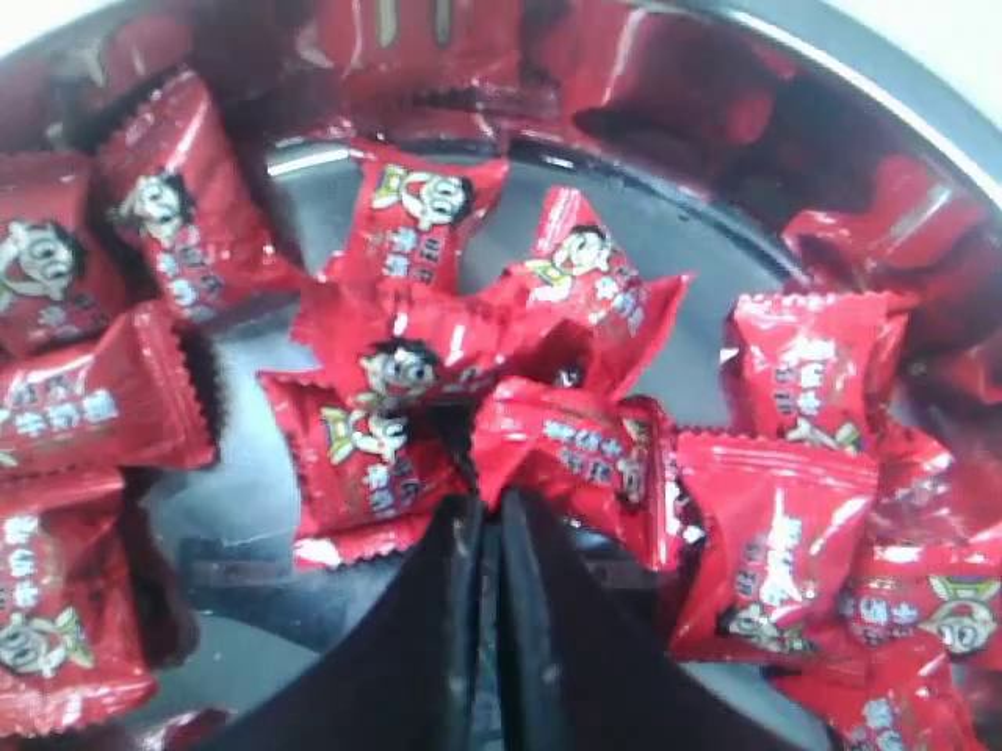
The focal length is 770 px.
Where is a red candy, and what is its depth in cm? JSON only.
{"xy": [60, 282], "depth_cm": 11.8}
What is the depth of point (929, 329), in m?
0.130
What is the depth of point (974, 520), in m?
0.126
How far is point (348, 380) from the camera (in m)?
0.118
